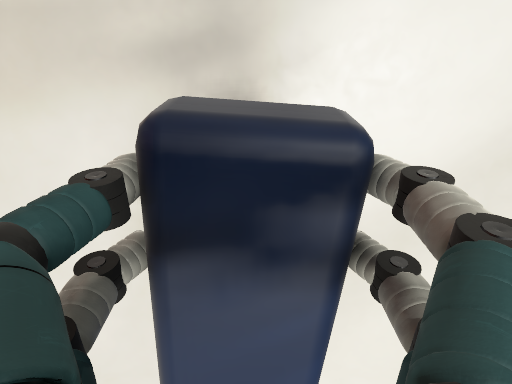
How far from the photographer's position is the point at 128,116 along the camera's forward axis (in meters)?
0.349

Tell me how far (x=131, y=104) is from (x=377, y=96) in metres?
0.265

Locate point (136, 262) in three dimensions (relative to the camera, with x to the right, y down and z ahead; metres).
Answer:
(-0.049, 0.029, 0.129)

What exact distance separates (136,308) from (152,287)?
1.290 ft

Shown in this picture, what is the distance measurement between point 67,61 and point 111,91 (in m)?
0.049

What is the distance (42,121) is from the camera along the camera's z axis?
35.1 centimetres

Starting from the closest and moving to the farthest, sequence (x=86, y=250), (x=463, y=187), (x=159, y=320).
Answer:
(x=159, y=320), (x=463, y=187), (x=86, y=250)

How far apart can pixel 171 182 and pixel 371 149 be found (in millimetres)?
68

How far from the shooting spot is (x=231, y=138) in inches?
3.99

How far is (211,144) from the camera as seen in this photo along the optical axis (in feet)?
0.333

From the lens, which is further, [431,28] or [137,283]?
[137,283]

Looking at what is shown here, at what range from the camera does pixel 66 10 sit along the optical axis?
0.998 feet

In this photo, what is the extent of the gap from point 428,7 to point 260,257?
1.042 ft

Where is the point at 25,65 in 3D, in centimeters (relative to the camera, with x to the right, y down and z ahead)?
(-23.7, -13.0, 32.6)

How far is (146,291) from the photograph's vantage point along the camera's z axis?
461 mm

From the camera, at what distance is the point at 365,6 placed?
30.3 centimetres

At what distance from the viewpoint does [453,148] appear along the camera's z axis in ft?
1.199

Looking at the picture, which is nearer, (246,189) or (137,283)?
(246,189)

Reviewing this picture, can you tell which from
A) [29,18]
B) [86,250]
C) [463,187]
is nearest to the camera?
[29,18]

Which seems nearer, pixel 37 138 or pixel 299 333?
pixel 299 333

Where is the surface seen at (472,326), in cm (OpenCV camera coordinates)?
(3.4, 2.1, 4.9)

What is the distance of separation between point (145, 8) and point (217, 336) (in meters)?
0.304

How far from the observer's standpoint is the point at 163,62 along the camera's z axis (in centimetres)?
32.5
